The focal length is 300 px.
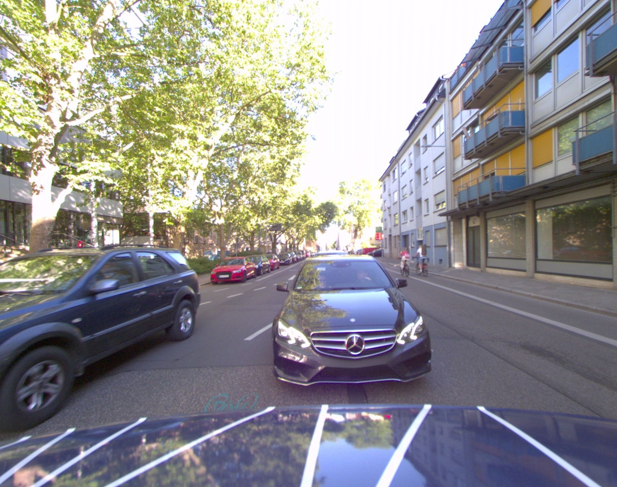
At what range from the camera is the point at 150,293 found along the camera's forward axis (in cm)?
478

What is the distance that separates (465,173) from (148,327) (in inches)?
752

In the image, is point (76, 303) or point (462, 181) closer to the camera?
point (76, 303)

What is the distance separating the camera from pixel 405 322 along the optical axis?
341 cm

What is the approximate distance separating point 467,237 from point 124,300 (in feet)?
62.1

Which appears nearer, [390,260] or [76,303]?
[76,303]

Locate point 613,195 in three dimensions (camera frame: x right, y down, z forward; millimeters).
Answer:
(9175, -1443, 8617)

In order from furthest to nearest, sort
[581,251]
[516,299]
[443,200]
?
1. [443,200]
2. [581,251]
3. [516,299]

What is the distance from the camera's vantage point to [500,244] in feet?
53.1

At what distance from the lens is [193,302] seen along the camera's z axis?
614 cm

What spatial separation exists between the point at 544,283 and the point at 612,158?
5891mm

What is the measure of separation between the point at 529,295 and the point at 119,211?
3556 centimetres

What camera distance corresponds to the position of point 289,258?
36.0 metres

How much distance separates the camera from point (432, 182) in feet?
80.9

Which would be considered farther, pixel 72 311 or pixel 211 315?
pixel 211 315

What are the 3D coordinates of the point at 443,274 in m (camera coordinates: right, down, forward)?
(8.08, 1.86, 17.55)

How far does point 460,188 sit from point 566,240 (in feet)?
21.3

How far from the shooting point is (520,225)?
52.9 ft

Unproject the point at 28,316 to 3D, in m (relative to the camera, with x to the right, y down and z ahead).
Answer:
(-2.84, 0.75, 3.25)

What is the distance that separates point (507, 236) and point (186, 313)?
17.0 m

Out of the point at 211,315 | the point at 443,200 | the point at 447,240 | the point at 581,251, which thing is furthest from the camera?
the point at 443,200

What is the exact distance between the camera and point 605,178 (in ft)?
29.2

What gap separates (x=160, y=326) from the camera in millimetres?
4928
